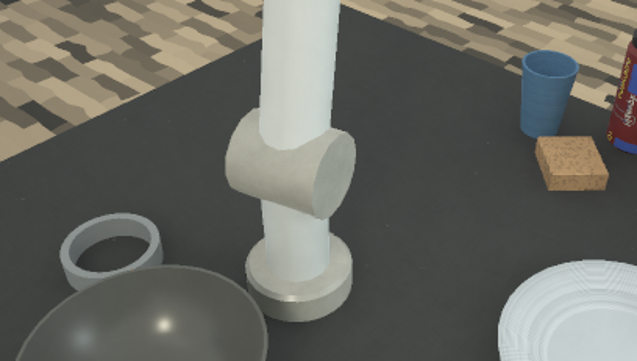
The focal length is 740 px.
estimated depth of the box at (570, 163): 83.0 cm
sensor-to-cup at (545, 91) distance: 85.9 cm
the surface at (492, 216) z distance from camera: 80.1 cm
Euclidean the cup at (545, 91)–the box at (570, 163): 9.4 cm
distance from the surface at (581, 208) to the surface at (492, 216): 10.4 cm
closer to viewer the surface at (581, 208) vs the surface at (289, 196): the surface at (289, 196)
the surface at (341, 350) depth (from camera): 66.9 cm
